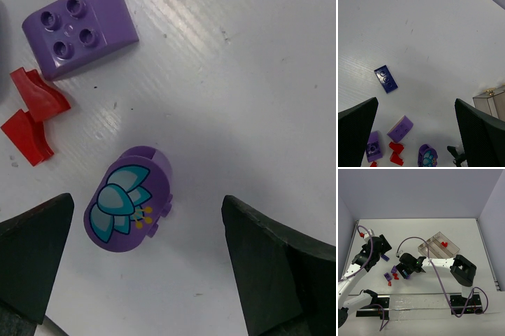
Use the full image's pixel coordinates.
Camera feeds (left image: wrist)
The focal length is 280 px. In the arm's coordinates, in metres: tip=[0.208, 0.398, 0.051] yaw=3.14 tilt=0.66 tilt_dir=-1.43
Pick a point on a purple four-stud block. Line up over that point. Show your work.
Purple four-stud block: at (79, 33)
Spot straight below the gripper: (148, 197)
Offset right in the picture ≈ -0.035 m
Offset up in the picture ≈ 0.088 m
Picture right, in the arm's axes = (cos(yaw), sin(yaw)) = (cos(3.14), sin(3.14)) = (-1.000, 0.002)
Picture up, in the arm's axes = (-sin(yaw), cos(yaw)) = (-0.002, -1.000)
Move = offset right × picture right + offset up × picture up = -0.035 × (-1.000, 0.002) + 0.088 × (-0.002, -1.000) = (0.035, -0.088) m
New position = tip + move = (0.208, 0.398) + (0.035, -0.088) = (0.243, 0.310) m
Length of the move = √(0.035² + (-0.088)²) = 0.095 m
Lined up before moving (within 0.02 m)? 0.095 ≥ 0.02, so no
